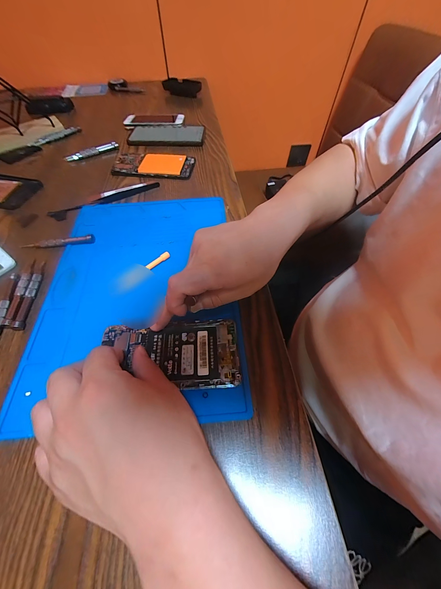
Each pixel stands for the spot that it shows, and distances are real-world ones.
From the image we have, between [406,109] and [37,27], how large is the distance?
88.0 centimetres

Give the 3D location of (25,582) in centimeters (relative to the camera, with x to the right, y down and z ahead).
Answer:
(-13.1, 19.3, 16.1)

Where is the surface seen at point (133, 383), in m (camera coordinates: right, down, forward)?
(-0.059, 0.060, 0.160)

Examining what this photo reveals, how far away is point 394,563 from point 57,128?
98.6cm

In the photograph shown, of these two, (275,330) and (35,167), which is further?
(35,167)

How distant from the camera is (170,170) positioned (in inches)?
16.51

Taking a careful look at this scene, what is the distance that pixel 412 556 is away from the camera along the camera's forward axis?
0.338 metres

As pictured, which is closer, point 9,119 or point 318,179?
point 318,179

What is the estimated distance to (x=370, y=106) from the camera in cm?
75.5

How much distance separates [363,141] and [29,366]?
47.6 cm

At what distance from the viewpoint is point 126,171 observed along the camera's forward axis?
0.426 m

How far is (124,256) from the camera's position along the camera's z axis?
12.74 inches

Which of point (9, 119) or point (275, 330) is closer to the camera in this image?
point (275, 330)

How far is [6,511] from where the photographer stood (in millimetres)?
180

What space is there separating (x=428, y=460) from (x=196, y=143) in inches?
22.84

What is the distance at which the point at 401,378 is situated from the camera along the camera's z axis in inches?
9.65

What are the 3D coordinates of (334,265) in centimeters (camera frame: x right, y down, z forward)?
(30.2, -7.9, 63.2)

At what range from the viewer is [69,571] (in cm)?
16.4

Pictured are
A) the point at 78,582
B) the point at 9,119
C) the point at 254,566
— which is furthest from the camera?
the point at 9,119

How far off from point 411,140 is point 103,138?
1.975ft

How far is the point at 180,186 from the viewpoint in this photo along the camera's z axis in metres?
0.411

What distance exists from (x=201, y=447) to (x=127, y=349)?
0.417 feet

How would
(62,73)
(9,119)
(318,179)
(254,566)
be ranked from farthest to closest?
(62,73)
(9,119)
(318,179)
(254,566)
